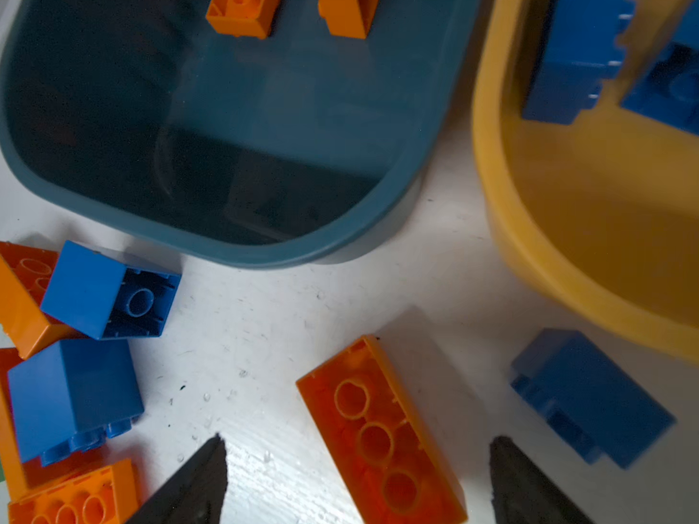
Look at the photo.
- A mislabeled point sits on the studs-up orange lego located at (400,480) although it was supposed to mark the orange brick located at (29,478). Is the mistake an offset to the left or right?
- right
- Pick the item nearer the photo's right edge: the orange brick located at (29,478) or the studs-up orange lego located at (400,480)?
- the studs-up orange lego
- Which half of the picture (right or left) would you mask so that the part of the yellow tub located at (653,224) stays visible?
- left
